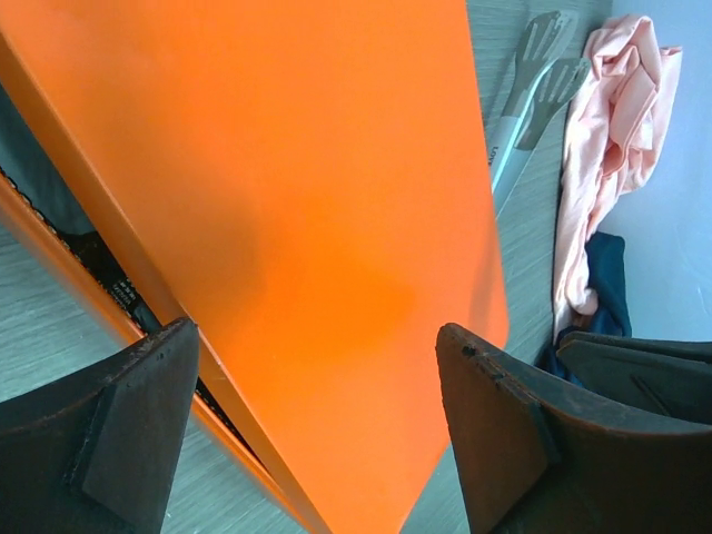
Question: Am I right that the point at (177, 25) is closer to the camera than the point at (9, 282), or not?
Answer: Yep.

Question: Am I right that the point at (702, 58) is closer to the camera than the point at (377, 245), or not?
Answer: Nope.

Question: Am I right that the point at (288, 125) is closer to the camera than the point at (197, 144), or not?
Answer: Nope.

